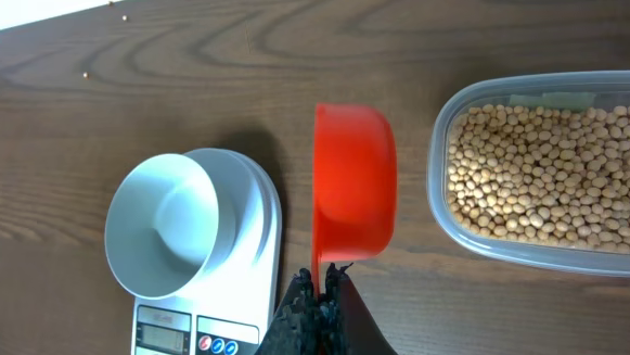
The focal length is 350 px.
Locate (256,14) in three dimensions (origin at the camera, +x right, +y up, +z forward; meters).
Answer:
(-0.069, 0.192, 0.413)

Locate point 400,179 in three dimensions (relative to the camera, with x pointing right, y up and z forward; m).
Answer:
(0.076, -0.002, 0.314)

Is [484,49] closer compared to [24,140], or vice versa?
[484,49]

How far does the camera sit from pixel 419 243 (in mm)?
297

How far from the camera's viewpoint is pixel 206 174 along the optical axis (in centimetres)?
28.0

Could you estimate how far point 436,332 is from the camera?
0.911 feet

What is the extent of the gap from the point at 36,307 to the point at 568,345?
0.558 m

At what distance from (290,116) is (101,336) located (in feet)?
1.055

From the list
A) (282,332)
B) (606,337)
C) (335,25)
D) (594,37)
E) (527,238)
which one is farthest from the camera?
(335,25)

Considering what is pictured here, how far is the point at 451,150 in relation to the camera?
9.71 inches

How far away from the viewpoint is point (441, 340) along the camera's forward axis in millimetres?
275

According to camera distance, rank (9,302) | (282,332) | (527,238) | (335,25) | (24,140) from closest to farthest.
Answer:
(282,332) < (527,238) < (335,25) < (9,302) < (24,140)

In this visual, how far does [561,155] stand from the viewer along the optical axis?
0.748 feet

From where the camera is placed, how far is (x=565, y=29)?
29.5 centimetres

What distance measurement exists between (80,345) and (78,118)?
293 mm

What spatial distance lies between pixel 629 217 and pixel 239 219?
27.6cm

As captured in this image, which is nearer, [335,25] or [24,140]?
[335,25]

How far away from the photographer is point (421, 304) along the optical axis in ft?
0.938

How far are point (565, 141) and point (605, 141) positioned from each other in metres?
0.022

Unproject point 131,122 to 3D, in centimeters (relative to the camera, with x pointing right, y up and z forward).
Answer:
(-23.4, 7.1, 44.4)

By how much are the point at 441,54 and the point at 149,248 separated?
328 millimetres

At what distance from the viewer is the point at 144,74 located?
0.454 m
